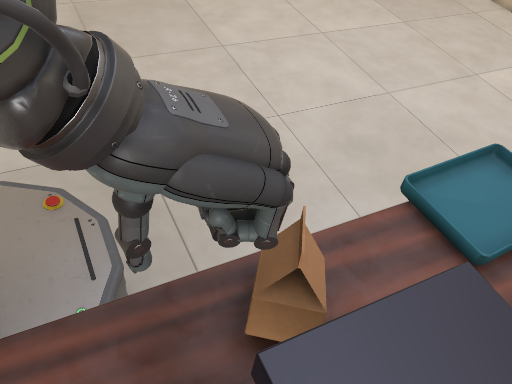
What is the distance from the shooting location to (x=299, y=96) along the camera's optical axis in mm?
2007

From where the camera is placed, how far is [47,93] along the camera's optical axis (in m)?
0.164

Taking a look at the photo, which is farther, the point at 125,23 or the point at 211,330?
the point at 125,23

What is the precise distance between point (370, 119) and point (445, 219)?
1.525m

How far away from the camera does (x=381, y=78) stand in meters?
2.203

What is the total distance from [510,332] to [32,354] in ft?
1.157

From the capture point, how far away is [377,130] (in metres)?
1.901

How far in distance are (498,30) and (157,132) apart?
10.365 feet

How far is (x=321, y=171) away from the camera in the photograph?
5.506ft

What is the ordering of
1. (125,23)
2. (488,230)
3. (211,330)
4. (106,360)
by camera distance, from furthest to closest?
(125,23) → (488,230) → (211,330) → (106,360)

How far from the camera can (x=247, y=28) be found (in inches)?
94.27

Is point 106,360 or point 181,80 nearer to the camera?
point 106,360

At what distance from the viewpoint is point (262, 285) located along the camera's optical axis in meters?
0.353

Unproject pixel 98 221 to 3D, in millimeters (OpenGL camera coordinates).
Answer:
(-378, -71, -1071)

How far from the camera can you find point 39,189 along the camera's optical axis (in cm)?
111.8

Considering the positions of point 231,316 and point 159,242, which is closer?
point 231,316

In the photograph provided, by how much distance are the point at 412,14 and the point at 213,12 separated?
1.258 metres

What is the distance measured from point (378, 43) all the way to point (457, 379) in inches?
96.72

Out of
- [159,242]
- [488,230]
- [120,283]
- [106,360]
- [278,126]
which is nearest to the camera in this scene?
[106,360]

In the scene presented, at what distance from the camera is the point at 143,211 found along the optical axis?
0.296 m

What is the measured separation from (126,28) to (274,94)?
2.829ft

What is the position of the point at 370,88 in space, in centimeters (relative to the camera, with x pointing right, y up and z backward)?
(54.6, 49.3, -212.7)

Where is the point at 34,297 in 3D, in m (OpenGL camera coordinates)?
(-0.455, -0.217, -0.917)
